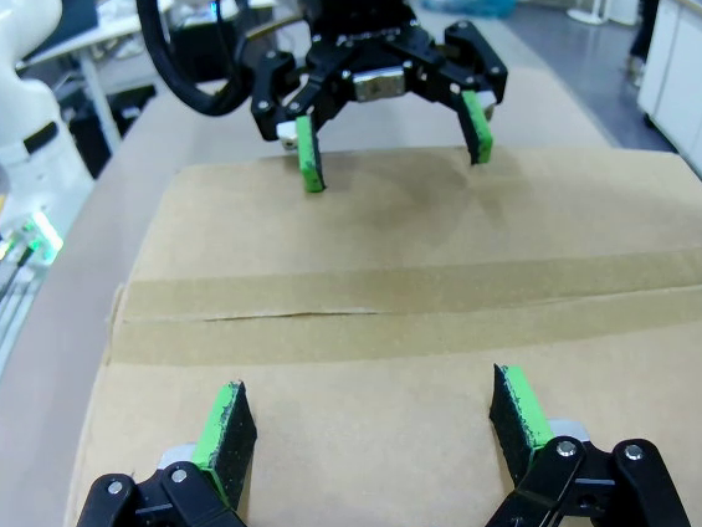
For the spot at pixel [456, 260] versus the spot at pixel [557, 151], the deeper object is the spot at pixel [557, 151].
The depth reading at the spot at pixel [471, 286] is 0.190 m.
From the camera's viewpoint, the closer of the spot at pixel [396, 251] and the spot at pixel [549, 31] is the spot at pixel [396, 251].
